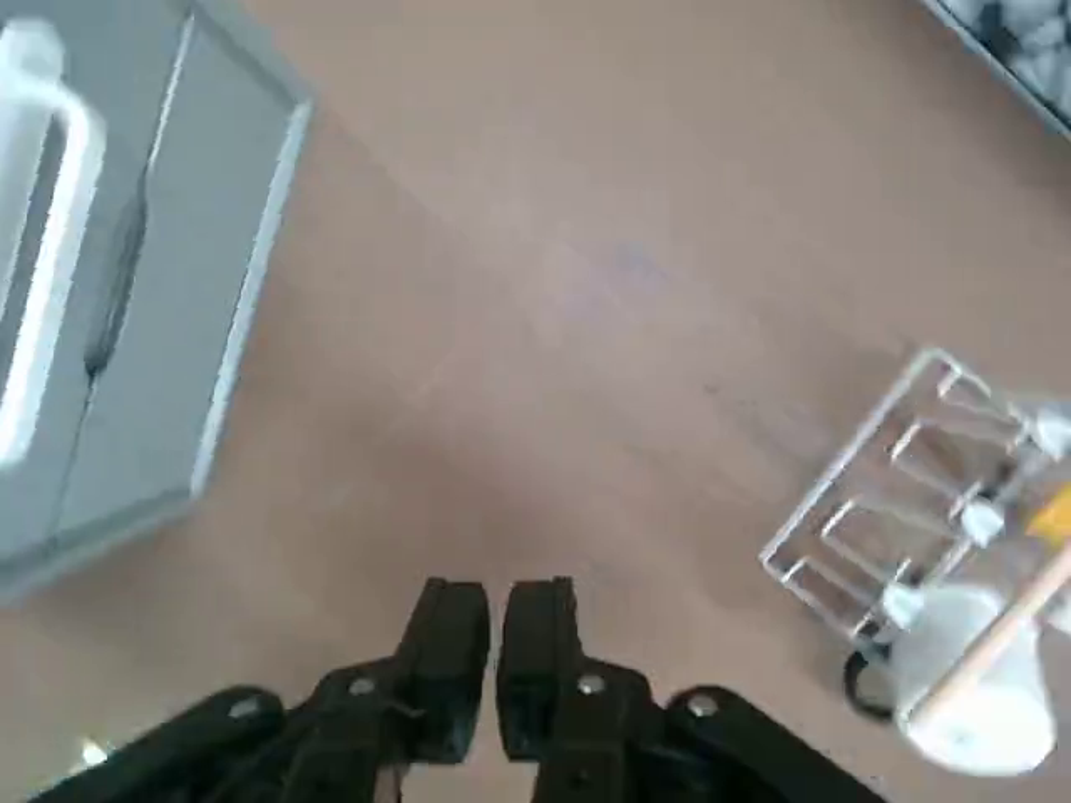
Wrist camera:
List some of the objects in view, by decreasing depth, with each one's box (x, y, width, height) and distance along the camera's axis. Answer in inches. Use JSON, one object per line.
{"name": "white dish rack", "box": [760, 348, 311, 301], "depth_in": 21.3}
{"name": "gray tray", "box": [922, 0, 149, 139], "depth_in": 19.8}
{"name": "white mug", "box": [885, 584, 171, 192], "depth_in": 15.8}
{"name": "wooden stick", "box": [909, 540, 162, 188], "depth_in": 14.8}

